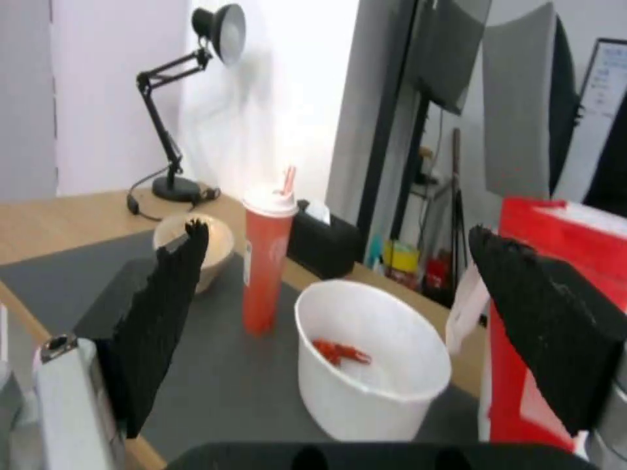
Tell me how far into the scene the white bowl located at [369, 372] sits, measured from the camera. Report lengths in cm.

I'd estimate 54.7 cm.

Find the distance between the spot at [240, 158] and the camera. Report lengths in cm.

Looks like 113.7 cm.

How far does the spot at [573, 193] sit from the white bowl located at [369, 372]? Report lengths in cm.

~278.4 cm

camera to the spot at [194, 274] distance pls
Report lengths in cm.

The depth is 10.9 cm.

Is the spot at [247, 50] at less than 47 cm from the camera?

no

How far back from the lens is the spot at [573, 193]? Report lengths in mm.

2484 mm.

